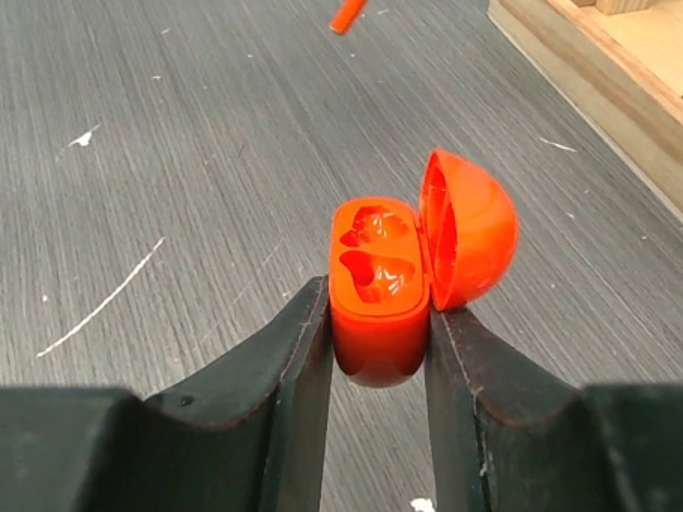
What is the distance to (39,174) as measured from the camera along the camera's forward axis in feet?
1.109

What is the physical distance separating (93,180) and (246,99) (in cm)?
10.8

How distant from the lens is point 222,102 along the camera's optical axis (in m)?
0.381

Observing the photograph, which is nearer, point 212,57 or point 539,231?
point 539,231

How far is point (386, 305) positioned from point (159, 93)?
0.318 meters

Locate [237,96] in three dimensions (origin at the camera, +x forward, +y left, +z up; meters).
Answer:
(0.385, 0.067, 0.104)

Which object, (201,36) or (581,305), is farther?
(201,36)

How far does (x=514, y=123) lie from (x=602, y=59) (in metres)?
0.067

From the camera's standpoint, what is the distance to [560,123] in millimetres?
379

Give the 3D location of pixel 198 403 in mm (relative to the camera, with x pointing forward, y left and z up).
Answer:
(75, 17, -18)

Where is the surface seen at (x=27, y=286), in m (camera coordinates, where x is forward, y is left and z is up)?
(0.294, 0.150, -0.014)

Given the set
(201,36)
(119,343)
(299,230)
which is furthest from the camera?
(201,36)

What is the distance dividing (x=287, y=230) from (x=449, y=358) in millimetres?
231

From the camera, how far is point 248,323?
28.4cm

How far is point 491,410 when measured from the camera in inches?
2.62

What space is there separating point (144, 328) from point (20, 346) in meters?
0.053

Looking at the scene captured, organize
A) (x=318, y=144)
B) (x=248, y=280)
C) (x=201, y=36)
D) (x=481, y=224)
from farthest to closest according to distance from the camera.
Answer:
(x=201, y=36) → (x=318, y=144) → (x=248, y=280) → (x=481, y=224)

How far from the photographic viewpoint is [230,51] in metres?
0.415

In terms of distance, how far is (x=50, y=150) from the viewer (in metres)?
0.350

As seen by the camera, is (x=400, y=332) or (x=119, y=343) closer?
(x=400, y=332)

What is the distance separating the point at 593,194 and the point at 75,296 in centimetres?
28.7

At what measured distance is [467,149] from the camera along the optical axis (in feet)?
1.184

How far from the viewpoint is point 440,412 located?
97 mm
